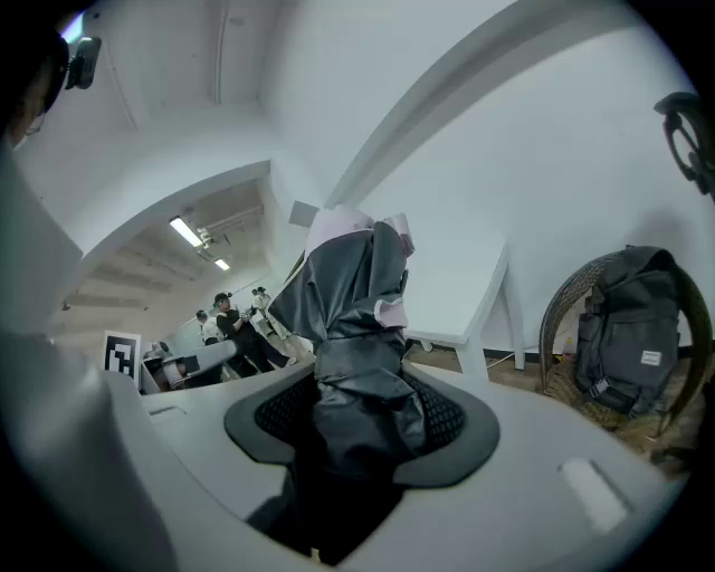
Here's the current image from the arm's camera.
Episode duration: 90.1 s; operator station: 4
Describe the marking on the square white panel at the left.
It has a blocky black-and-white pattern, like a fiducial marker.

Depth estimate for the table seen at column 469, row 289, please. Answer in inches.
Around 17.3 inches

From the viewpoint of this shot, is the point seen at column 353, row 324 under 8 inches away?
Yep

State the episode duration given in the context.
90.1 s

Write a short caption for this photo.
A gripper wrapped in dark material reaches over a white surface in a bright white room.

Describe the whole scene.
A wide fisheye view shows a white room with a gripper covered in dark, shiny material in the middle, above a pale surface. A dark backpack rests on a woven chair on the right, and a white table stands behind the gripper. On the left, several people are visible in the background under bright ceiling lights.

